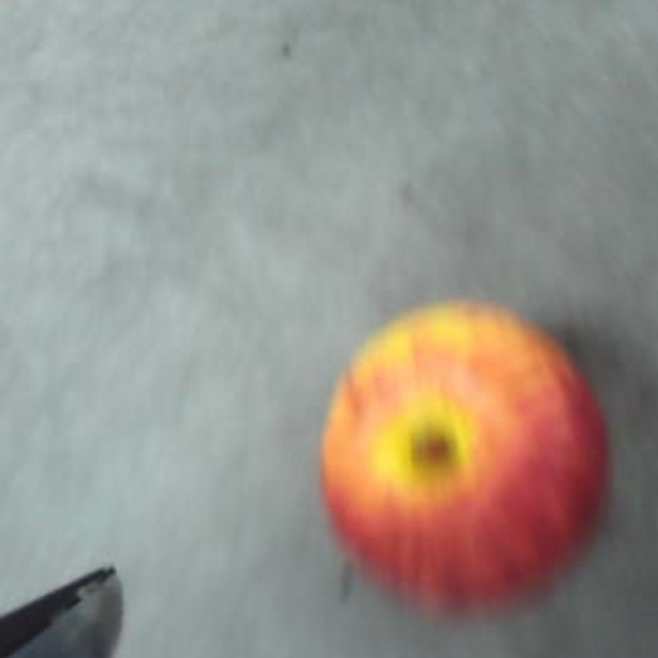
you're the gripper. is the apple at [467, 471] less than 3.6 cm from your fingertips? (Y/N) N
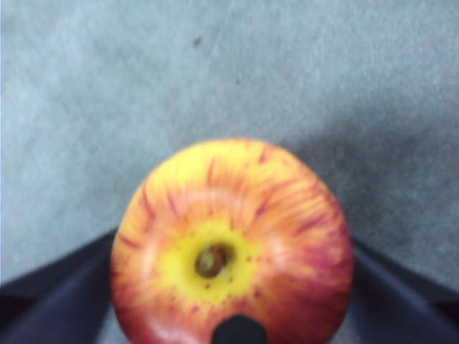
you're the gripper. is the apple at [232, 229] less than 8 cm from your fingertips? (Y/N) Y
